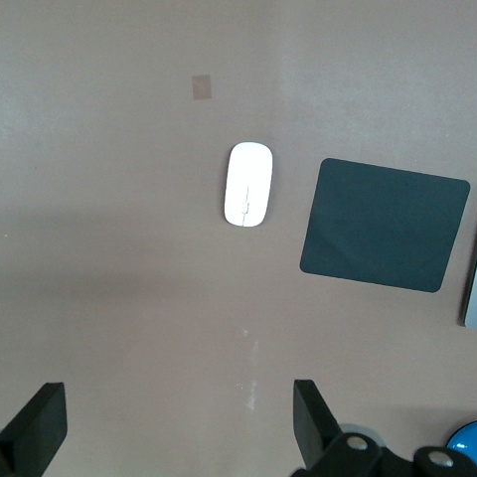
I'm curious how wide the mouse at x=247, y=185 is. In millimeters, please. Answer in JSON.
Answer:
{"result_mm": 61}
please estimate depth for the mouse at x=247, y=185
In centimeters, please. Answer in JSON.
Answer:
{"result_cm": 51.7}
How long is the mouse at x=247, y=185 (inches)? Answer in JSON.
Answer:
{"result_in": 4.4}
